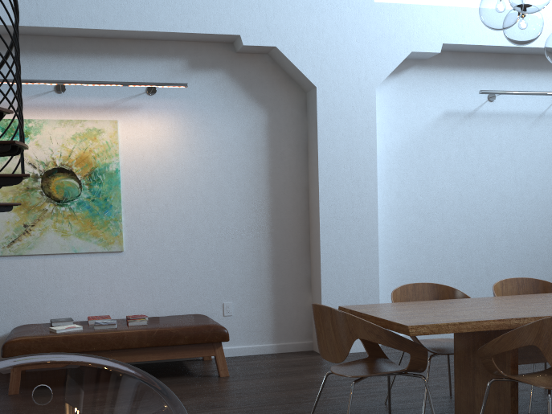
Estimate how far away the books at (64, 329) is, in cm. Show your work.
Endpoints: (50, 330), (82, 327)
Real size ~ 27.1 cm
Size in the image = sqrt((82 - 50)**2 + (330 - 327)**2) = 32 px
Focal length ~ 710 px
Depth = focal length * real size / size in the image = 710 * 27.1 / 32 = 601.3 cm
